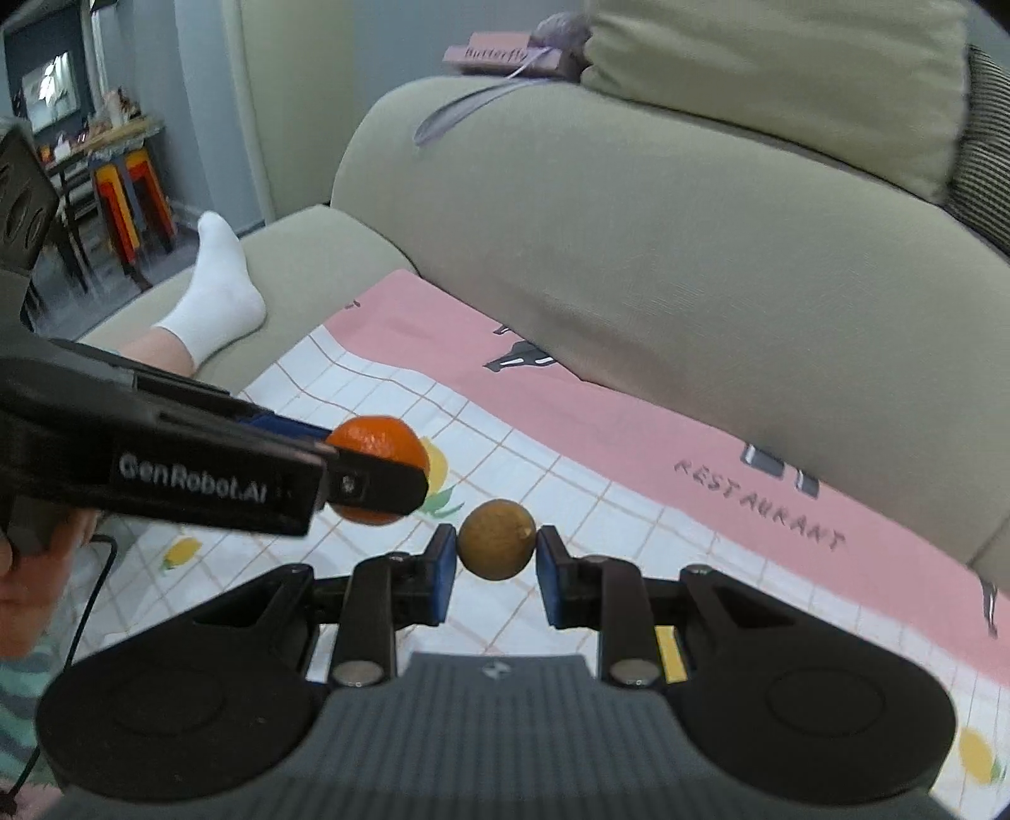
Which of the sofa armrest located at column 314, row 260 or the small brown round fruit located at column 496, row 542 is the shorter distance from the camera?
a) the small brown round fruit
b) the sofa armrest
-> a
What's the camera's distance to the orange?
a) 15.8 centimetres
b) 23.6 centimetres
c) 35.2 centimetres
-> a
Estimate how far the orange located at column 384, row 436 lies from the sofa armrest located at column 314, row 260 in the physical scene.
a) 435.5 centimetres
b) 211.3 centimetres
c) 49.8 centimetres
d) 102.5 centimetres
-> c
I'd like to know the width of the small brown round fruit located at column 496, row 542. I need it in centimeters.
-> 2.2 centimetres.
